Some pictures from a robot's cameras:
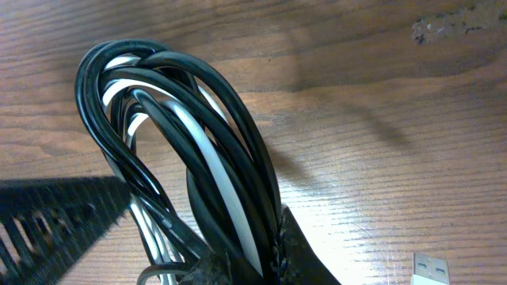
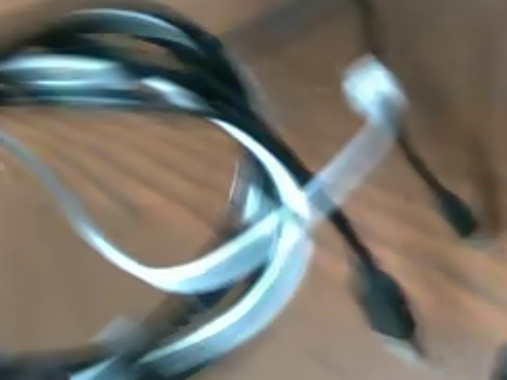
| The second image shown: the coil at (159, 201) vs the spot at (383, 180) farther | the coil at (159, 201) |
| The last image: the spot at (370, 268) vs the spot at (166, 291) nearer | the spot at (370, 268) |
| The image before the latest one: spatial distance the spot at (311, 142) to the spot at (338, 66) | 0.054 m |
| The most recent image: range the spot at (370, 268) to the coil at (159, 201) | 0.145 m |
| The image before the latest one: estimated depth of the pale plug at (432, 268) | 0.167 m |
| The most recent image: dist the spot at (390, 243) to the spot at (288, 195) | 0.146 m |
